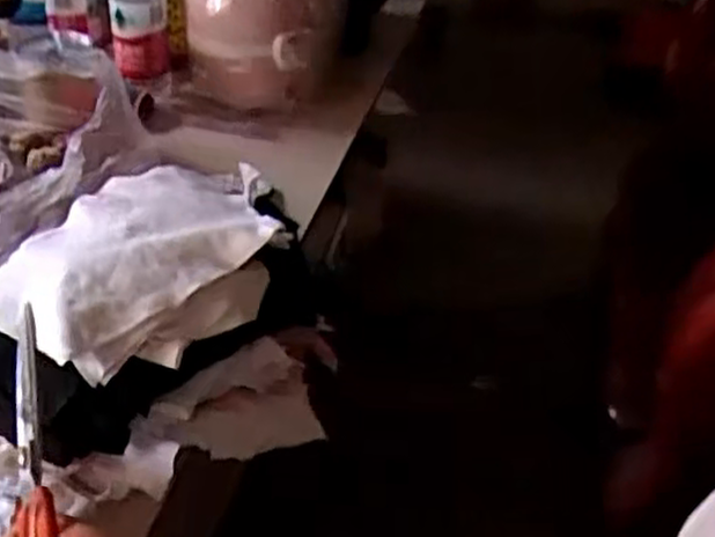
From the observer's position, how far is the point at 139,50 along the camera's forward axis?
92.8 centimetres

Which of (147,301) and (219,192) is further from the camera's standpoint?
(219,192)

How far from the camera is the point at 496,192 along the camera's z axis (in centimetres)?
160.1

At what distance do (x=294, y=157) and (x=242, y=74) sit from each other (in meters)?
0.111

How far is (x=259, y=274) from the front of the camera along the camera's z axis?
0.610 m

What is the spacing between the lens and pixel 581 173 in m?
1.774

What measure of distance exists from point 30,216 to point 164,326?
0.723ft

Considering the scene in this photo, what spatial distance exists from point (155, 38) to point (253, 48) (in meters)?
0.107

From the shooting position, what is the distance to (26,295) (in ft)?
1.829

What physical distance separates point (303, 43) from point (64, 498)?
564 millimetres

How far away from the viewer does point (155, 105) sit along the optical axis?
957 millimetres

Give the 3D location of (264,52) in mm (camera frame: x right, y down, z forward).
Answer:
(-101, -226, 944)

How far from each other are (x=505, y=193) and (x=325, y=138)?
0.703 meters

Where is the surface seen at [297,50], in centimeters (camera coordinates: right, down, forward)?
(-6.5, -22.3, 92.9)

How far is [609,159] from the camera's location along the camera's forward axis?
184.1 centimetres

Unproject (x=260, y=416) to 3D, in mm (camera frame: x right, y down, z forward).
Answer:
(-69, 105, 617)

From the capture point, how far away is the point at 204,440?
0.568m

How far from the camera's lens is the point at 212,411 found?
1.954 ft

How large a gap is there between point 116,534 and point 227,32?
1.796ft
